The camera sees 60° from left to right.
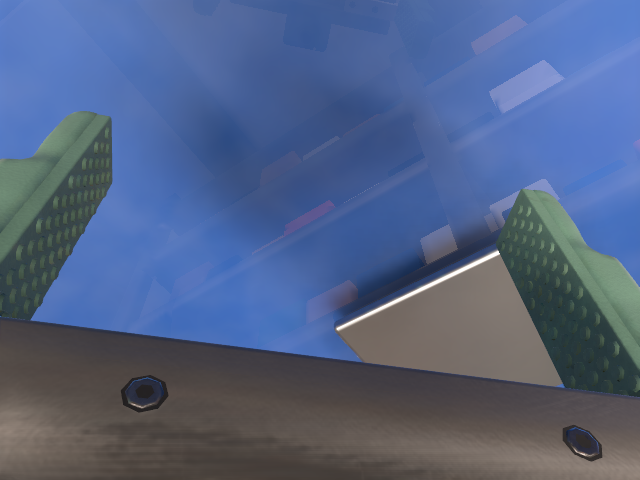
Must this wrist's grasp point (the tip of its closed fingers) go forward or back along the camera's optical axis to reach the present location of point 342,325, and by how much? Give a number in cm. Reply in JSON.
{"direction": "forward", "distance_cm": 14.6}

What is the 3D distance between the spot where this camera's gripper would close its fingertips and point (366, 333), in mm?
165

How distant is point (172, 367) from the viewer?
0.062 meters

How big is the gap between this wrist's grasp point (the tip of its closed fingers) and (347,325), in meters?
0.158

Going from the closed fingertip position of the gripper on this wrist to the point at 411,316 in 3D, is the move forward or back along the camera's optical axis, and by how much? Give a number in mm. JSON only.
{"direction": "forward", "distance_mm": 141}

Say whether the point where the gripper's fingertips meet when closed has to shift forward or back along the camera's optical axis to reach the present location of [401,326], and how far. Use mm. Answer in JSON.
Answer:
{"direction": "forward", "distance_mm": 146}

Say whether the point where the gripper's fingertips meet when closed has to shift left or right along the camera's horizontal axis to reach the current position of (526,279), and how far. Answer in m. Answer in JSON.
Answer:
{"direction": "right", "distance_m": 0.054}

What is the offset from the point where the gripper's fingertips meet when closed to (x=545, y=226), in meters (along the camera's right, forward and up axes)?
(0.057, -0.014, -0.012)

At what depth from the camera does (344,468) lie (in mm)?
56

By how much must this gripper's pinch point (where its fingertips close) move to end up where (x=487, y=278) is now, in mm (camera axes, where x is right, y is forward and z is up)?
(85, 127, -35)

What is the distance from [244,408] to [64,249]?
0.075 metres

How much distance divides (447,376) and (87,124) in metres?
0.105

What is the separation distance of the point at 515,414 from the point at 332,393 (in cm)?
2.3

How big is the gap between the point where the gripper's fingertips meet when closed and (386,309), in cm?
15.2

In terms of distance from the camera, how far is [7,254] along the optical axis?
9.1cm

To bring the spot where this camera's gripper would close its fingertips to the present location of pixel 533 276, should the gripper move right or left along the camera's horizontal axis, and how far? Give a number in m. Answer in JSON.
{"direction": "right", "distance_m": 0.054}

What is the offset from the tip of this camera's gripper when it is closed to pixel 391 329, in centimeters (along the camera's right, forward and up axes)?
(3.9, 14.7, -6.4)

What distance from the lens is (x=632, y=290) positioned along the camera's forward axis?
0.391 ft

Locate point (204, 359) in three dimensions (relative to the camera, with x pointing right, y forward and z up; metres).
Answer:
(-0.013, 0.064, -0.014)

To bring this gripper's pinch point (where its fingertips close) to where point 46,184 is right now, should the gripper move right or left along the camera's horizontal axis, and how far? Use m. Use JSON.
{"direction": "left", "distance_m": 0.054}
